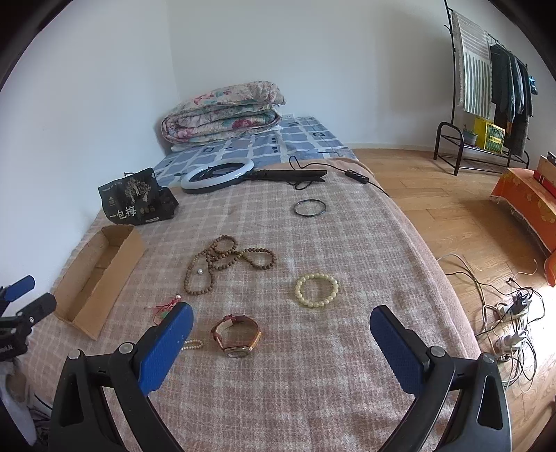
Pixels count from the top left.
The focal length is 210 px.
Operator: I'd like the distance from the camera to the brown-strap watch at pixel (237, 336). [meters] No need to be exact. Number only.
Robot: 0.26
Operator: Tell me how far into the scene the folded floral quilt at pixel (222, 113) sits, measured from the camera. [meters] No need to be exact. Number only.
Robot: 1.04
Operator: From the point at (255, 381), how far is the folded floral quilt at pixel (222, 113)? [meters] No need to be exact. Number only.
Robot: 1.26
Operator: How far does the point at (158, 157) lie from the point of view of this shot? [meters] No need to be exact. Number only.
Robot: 1.09
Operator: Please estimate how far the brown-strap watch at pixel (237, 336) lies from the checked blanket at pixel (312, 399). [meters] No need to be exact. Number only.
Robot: 0.13
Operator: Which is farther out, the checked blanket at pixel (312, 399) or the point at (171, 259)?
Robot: point at (171, 259)
